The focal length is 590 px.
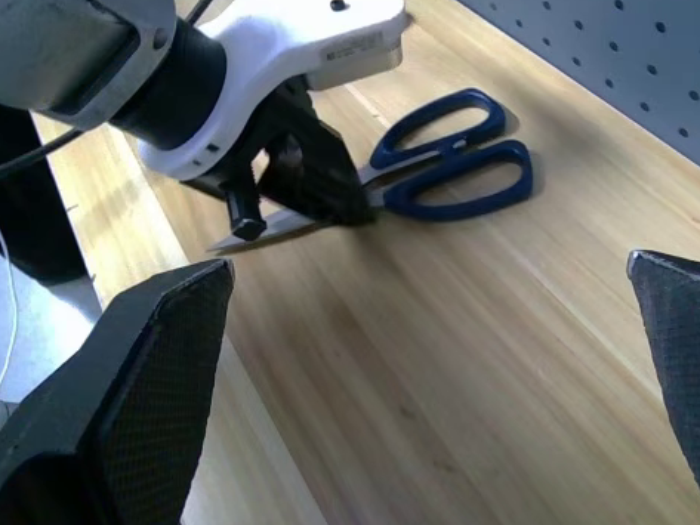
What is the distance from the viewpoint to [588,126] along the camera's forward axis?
0.291 m

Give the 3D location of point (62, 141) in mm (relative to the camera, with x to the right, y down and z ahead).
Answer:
(-181, -77, 372)

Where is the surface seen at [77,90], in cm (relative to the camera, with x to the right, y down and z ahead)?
(-9.2, -5.8, 19.7)

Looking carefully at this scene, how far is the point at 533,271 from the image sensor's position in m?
0.260

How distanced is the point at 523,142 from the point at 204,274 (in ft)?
0.804

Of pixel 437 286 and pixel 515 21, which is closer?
pixel 437 286

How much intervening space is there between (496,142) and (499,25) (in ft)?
0.324

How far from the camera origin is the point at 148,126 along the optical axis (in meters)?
0.222

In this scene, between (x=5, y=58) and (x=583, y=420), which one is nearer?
(x=5, y=58)

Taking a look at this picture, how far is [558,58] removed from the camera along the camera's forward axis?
323 millimetres

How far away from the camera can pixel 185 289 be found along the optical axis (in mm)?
85

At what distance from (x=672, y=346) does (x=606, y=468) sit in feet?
0.491

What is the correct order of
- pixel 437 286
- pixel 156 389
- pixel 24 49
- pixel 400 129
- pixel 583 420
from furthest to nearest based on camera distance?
1. pixel 400 129
2. pixel 437 286
3. pixel 583 420
4. pixel 24 49
5. pixel 156 389

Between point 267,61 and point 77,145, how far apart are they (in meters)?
0.242

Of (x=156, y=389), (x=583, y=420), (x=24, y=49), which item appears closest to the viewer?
(x=156, y=389)

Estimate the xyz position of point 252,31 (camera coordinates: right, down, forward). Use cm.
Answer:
(-3.7, -8.8, 21.8)

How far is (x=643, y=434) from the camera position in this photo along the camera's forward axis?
21.6cm

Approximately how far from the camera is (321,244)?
0.987 ft

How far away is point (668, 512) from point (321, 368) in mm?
146

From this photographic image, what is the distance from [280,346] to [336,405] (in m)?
0.042

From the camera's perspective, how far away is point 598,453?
217 millimetres

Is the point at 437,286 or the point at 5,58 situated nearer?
the point at 5,58

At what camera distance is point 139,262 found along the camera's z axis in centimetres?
33.3
